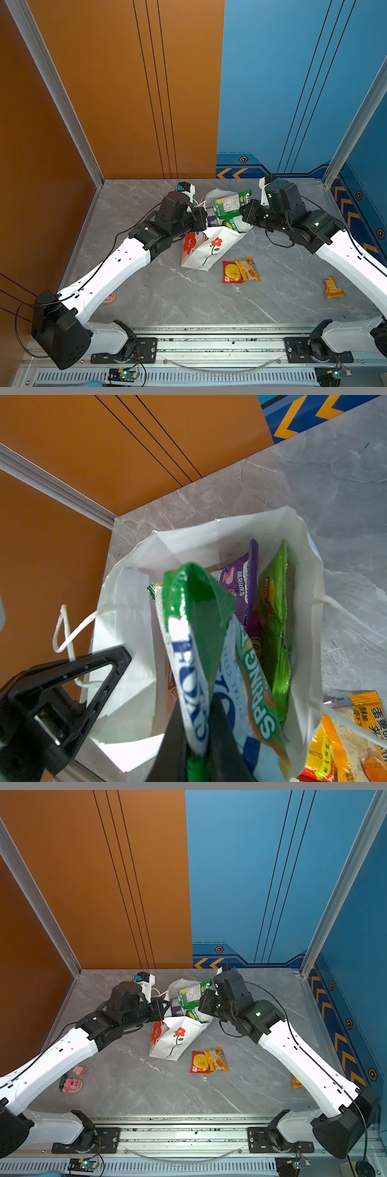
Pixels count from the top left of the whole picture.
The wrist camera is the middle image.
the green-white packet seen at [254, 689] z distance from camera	0.115 m
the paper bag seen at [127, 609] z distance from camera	0.203 m
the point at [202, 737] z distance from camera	0.071 m
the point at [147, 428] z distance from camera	0.493 m
